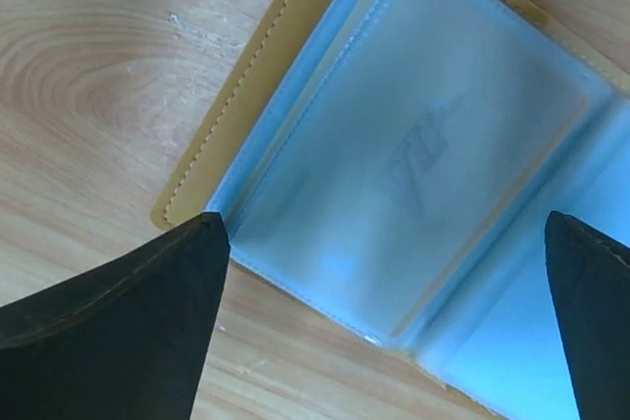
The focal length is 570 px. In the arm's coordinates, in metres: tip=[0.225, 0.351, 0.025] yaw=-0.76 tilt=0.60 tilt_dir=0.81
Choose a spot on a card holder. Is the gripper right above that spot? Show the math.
Card holder: at (453, 166)
Going straight down, the gripper lands at: (364, 225)
Error right in the image ~ 0.023 m
Error up in the image ~ 0.016 m
Image right, in the arm's axes = (cos(yaw), sin(yaw)) = (cos(-0.76), sin(-0.76)) = (0.725, -0.689)
Image up, in the arm's axes = (-sin(yaw), cos(yaw)) = (0.689, 0.725)
Move = error right * image right + error up * image up = 0.023 * (0.725, -0.689) + 0.016 * (0.689, 0.725) = (0.028, -0.004) m
New position = tip + move = (0.225, 0.351) + (0.028, -0.004) = (0.253, 0.347) m
Length of the move = sqrt(0.028**2 + (-0.004)**2) = 0.028 m
Lined up (within 0.02 m)? 0.028 >= 0.02, so no
